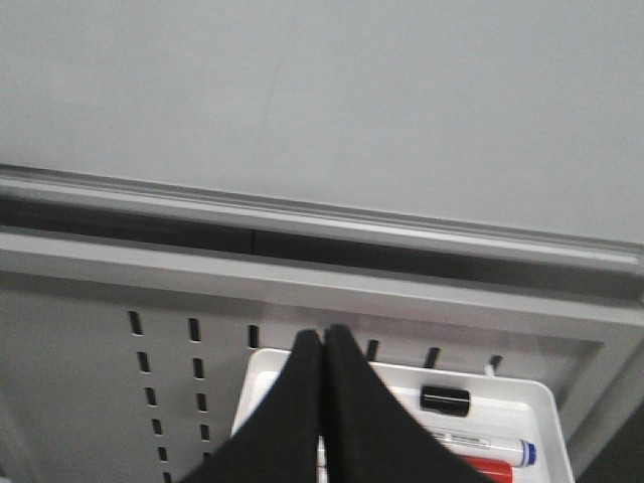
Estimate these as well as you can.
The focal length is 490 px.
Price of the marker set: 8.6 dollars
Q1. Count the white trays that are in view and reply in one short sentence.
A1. There is one white tray.

Q2. does pixel (358, 352) sit further than 6 centimeters away from the lens
Answer yes or no.
A2. Yes

Q3. Determine whether the white tray @ (547, 404) or pixel (86, 390) is closer to the camera.
A3. The white tray @ (547, 404)

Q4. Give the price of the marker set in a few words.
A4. 8.6 dollars

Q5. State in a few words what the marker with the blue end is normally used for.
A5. Writing or drawing

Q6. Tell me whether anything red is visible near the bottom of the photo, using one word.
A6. Yes

